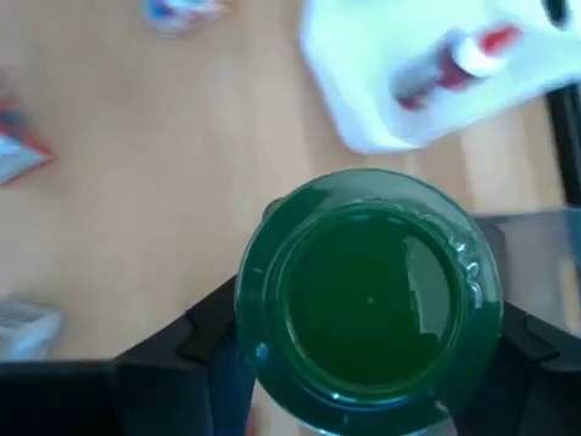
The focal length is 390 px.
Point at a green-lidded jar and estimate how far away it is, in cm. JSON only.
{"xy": [368, 297], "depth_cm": 6.3}
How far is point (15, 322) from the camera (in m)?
0.216
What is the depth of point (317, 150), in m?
0.319
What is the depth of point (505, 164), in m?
0.360
